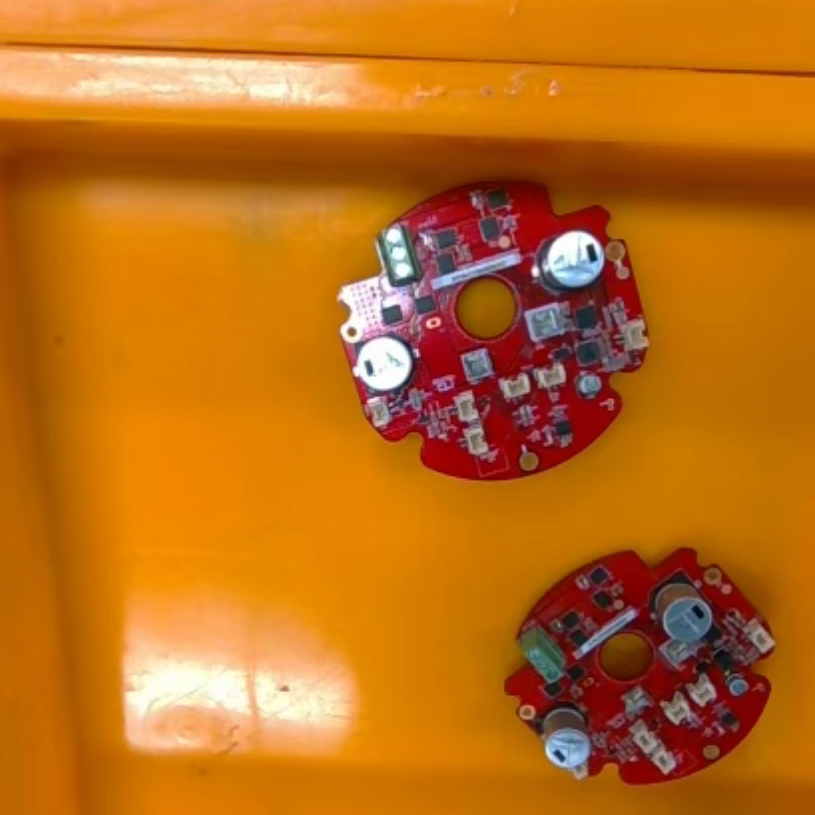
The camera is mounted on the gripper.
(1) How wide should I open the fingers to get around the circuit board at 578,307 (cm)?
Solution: 9.0 cm.
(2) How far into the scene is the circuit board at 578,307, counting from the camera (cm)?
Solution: 23.9 cm.
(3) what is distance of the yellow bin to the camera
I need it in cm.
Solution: 27.6 cm.
